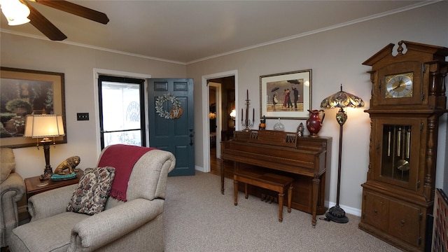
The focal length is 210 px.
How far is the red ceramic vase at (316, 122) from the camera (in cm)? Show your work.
Edges: (316, 109), (313, 136)
True size ≈ 35.4 cm
Size in the image = √((316 - 313)² + (136 - 109)²) = 27 px
Distance from the camera = focal length · true size / size in the image = 210 · 35.4 / 27 = 275.3 cm
